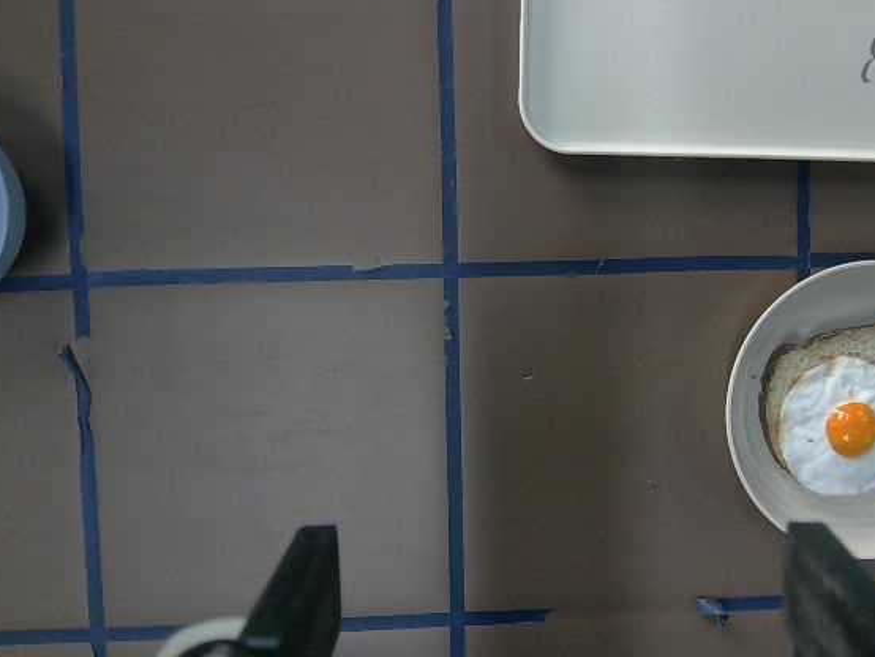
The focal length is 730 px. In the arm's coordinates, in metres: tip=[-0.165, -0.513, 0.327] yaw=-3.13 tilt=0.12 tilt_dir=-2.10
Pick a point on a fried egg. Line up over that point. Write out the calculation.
Fried egg: pixel (847, 420)
Going straight down, the gripper lands at: (490, 363)
Error right in the image ≈ 0.228 m
Error up in the image ≈ -0.041 m
Image right, in the arm's axes = (cos(yaw), sin(yaw)) = (cos(-3.13), sin(-3.13)) = (-1.000, -0.012)
Image up, in the arm's axes = (-sin(yaw), cos(yaw)) = (0.012, -1.000)
Move = error right × image right + error up × image up = 0.228 × (-1.000, -0.012) + (-0.041) × (0.012, -1.000) = (-0.228, 0.038) m
New position = tip + move = (-0.165, -0.513) + (-0.228, 0.038) = (-0.393, -0.475) m
Length of the move = √((-0.228)² + 0.038²) = 0.231 m
Lined up before moving (within 0.02 m)? 0.231 ≥ 0.02, so no
